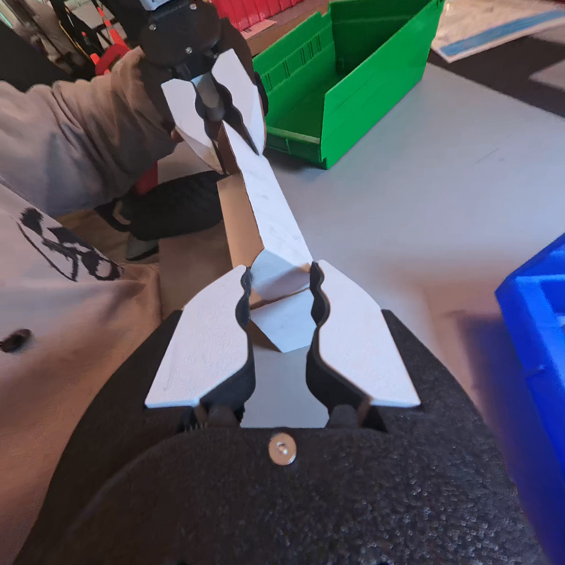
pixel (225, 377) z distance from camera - 6.8 centimeters.
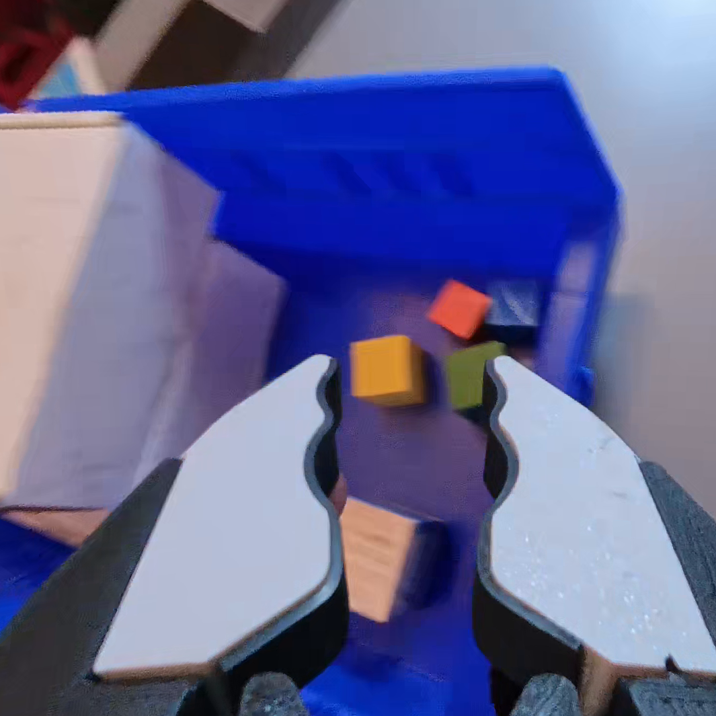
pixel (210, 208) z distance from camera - 26.0 centimeters.
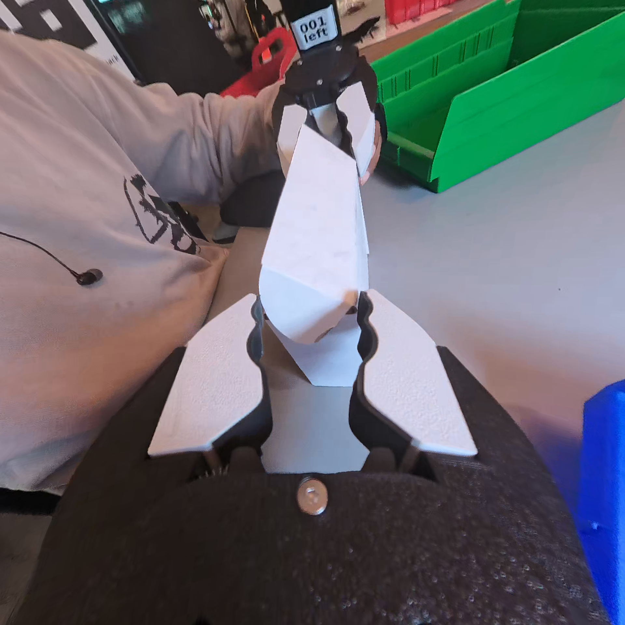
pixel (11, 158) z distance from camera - 22.6 centimeters.
